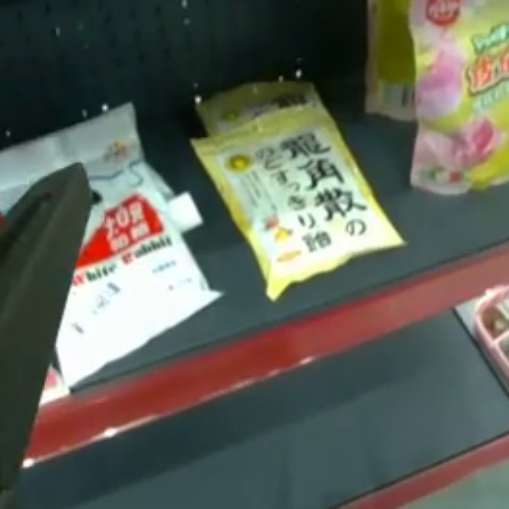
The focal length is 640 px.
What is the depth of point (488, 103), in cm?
55.4
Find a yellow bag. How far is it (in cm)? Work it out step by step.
Location: (281, 167)
Edge pixels: (236, 223), (354, 164)
Size in pixels = sqrt((354 - 236)^2 + (223 - 164)^2) = 132 px
Real size ≈ 12.7 cm
Depth = focal length * real size / size in pixels = 640 * 12.7 / 132 = 61.6 cm
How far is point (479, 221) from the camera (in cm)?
59.5
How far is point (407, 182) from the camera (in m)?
0.62
